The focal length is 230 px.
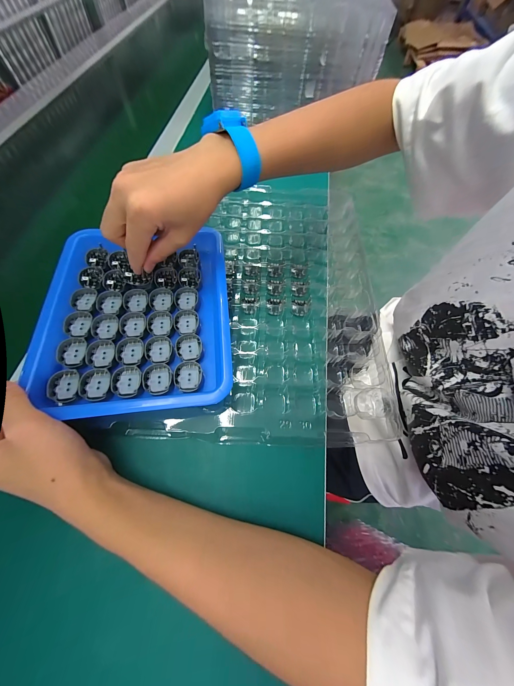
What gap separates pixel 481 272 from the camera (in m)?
0.223

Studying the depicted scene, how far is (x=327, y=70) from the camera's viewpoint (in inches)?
16.01

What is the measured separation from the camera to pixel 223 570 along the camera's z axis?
14.8 cm

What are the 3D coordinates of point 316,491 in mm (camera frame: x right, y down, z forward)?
(55, 136, 214)

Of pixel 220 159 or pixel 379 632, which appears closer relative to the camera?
pixel 379 632

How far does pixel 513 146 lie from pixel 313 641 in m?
0.372

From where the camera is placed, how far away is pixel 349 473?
1.188 ft

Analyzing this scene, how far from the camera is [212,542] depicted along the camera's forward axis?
6.32 inches

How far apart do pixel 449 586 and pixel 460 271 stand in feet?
0.854

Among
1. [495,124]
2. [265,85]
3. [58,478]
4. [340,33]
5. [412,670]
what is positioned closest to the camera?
[412,670]

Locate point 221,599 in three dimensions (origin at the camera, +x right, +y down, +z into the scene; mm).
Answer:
(-21, 153, 139)

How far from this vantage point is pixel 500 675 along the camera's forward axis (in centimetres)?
10.4

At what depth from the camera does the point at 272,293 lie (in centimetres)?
30.5

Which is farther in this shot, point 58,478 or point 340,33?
point 340,33

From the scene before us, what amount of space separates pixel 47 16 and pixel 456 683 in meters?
1.743

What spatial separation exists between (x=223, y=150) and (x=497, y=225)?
245mm

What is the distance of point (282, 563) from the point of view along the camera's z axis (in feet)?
0.511

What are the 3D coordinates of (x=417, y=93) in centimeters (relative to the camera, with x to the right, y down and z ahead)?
(15.2, -23.6, 22.0)

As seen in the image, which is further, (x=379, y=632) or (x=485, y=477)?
(x=485, y=477)

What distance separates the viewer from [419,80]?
22.0cm

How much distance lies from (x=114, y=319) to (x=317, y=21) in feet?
1.794

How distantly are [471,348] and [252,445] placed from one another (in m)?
0.257

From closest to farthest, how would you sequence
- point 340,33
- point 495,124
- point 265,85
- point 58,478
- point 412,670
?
point 412,670 → point 58,478 → point 495,124 → point 340,33 → point 265,85
